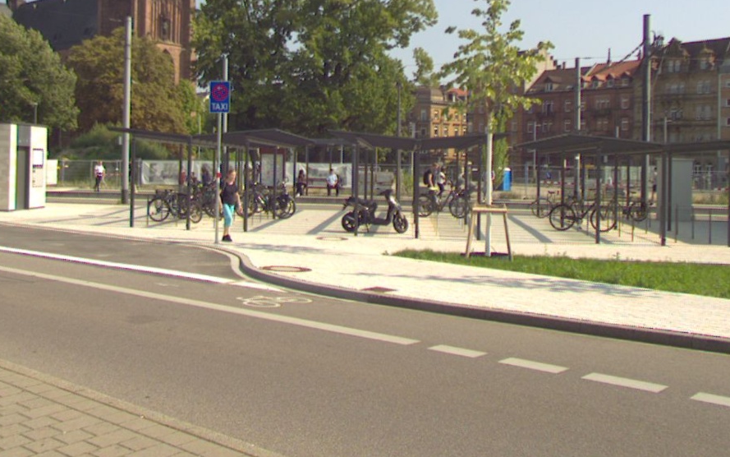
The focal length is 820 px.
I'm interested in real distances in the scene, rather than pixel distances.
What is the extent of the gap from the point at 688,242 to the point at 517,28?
8.72 metres

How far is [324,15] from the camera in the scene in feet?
209

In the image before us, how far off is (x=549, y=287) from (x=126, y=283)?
574 centimetres

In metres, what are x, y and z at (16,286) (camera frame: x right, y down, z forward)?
(-4.38, 0.71, 10.10)

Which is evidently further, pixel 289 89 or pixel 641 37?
pixel 289 89

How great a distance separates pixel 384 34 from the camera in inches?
2538

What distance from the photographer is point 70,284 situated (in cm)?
1055

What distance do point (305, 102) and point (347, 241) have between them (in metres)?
49.1

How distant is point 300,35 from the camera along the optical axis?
73.2m

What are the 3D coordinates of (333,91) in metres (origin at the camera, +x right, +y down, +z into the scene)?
(-2.50, -10.54, 64.45)

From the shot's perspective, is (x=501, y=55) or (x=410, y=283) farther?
(x=501, y=55)

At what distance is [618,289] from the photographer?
11613mm

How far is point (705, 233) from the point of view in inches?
956

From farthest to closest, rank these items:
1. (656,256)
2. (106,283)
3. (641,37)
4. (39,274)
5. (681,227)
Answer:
(641,37) → (681,227) → (656,256) → (39,274) → (106,283)

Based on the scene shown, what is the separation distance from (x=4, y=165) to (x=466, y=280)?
19.0 metres

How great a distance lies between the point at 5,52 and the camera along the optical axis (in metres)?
73.8

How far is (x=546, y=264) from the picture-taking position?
15.9 metres

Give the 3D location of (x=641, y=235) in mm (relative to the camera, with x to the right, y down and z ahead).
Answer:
(7503, 144, 23285)

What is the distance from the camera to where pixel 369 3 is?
208 ft

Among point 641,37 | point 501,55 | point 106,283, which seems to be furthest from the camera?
point 641,37

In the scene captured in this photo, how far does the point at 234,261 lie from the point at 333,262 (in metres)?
1.68

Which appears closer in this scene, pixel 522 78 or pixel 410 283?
pixel 410 283

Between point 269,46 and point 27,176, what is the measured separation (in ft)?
142
